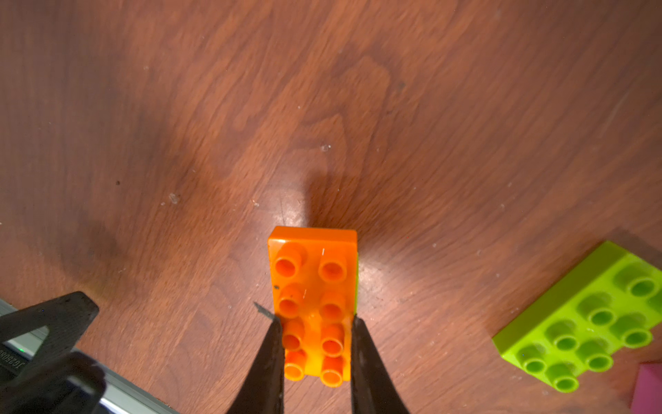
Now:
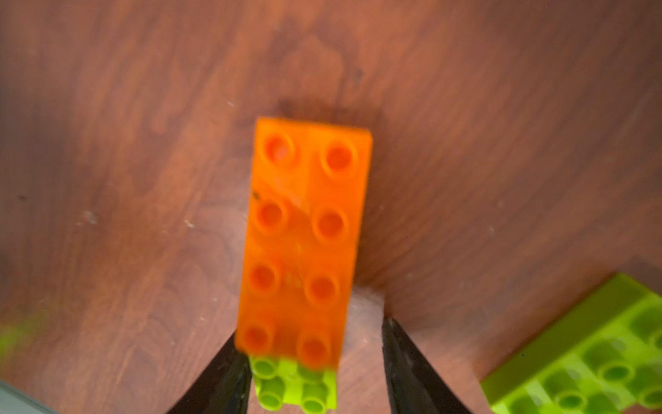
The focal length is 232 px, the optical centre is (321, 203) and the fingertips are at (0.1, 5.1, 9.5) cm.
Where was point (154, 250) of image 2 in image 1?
[223, 225]
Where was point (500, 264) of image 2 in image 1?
[511, 233]
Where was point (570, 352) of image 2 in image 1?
[565, 304]
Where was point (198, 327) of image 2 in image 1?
[254, 292]
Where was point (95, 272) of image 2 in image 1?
[170, 245]
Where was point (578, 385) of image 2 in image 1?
[573, 331]
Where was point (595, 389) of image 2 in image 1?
[587, 337]
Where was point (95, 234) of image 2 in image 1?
[175, 212]
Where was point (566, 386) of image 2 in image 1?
[563, 332]
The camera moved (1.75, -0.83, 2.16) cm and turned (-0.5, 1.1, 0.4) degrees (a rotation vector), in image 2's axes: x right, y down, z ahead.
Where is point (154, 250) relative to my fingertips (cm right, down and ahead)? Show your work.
In image 1: (223, 225)
Lens distortion: small
Corrected for the turn = (223, 225) rotated by (0.5, -1.1, -0.4) degrees = (218, 224)
Parallax in x = 218 − 154 = 64 px
Pixels from centre = 218 − 321 = -103 px
Depth = (focal length × move right − pixels from centre × move ahead) / parallax = (232 × 1.75 − (-103) × 2.16) / 64 = (406 − (-222.48)) / 64 = 628.48 / 64 = 9.8 cm
Right of the camera ≈ -7.1 cm
Down from the camera ≈ 1.8 cm
Offset = (right, down, depth) − fingertips = (-7.1, 1.8, 9.8) − (0.1, 5.1, 9.5) = (-7.2, -3.3, 0.3) cm
Between the fingers? no
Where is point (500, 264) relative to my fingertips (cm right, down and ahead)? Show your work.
In image 1: (511, 233)
Lens distortion: small
Corrected for the turn = (511, 233) rotated by (0.5, -1.1, -0.4) degrees = (504, 229)
Parallax in y = 229 − 264 = -35 px
Pixels from centre = 229 − 203 = 26 px
Depth = (focal length × move down − pixels from centre × move ahead) / parallax = (232 × (-0.83) − 26 × 2.16) / (-35) = (-192.56 − 56.16) / (-35) = -248.72 / (-35) = 7.1 cm
Right of the camera ≈ 5.5 cm
Down from the camera ≈ 1.7 cm
Offset = (right, down, depth) − fingertips = (5.5, 1.7, 7.1) − (0.1, 5.1, 9.5) = (5.4, -3.4, -2.4) cm
Between the fingers? no
